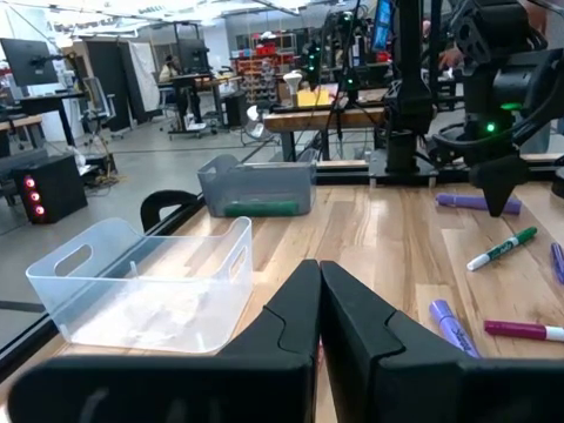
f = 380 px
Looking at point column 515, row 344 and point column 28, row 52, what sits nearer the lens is point column 515, row 344.
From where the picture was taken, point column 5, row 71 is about 352 centimetres away.
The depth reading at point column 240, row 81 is 480 centimetres.
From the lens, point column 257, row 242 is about 56 centimetres away.
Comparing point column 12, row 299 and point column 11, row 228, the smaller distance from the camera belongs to point column 12, row 299.
